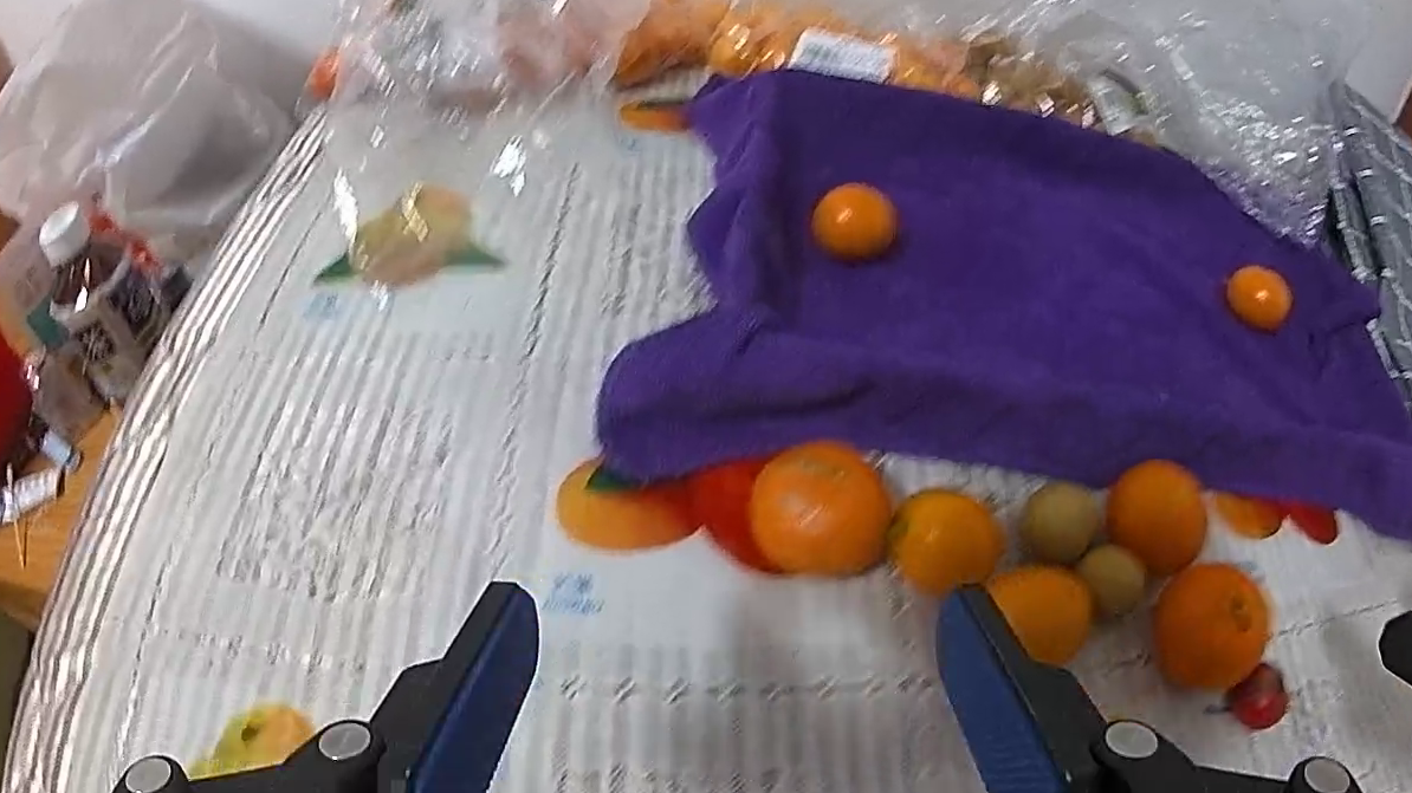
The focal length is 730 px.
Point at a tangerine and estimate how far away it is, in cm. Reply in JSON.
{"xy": [817, 504], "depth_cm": 19.9}
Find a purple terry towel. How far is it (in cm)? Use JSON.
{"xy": [1047, 322], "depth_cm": 29.1}
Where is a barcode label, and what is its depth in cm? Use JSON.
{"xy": [817, 50], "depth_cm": 38.8}
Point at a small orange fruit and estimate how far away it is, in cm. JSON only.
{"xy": [1152, 508], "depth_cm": 20.9}
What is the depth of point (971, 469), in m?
0.244
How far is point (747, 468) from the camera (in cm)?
23.5
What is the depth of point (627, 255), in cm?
29.8
